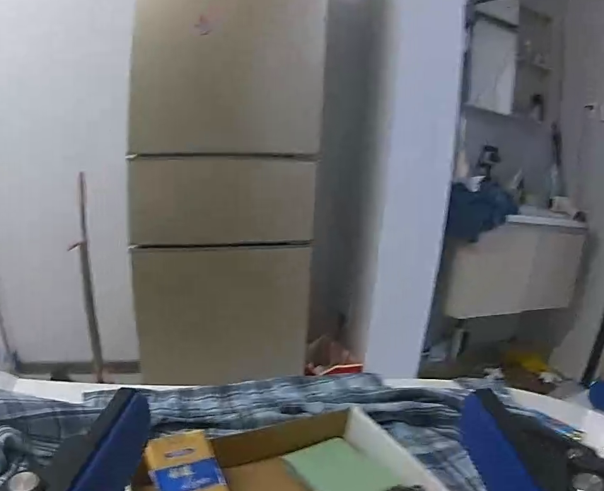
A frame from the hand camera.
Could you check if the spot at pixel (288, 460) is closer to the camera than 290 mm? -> no
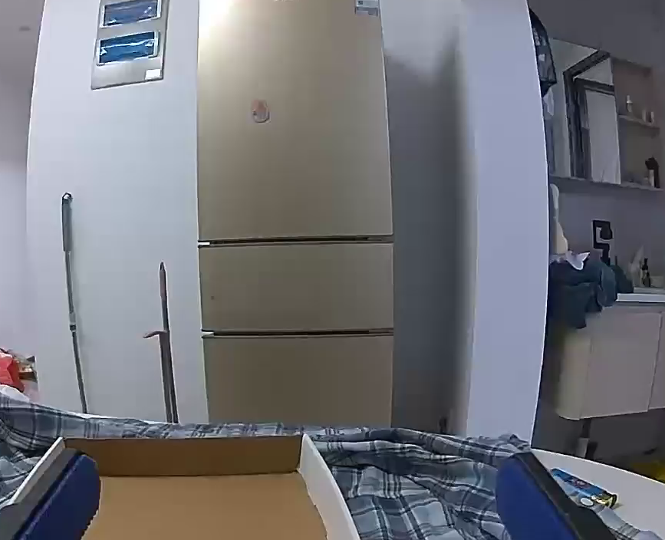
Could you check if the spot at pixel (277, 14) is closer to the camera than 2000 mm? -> yes
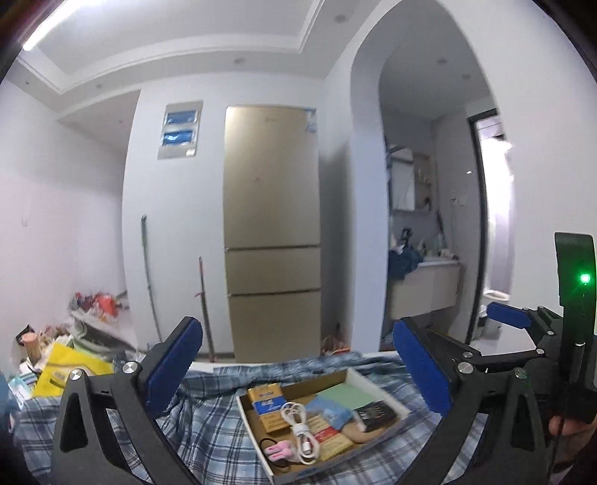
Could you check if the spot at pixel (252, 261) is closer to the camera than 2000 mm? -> yes
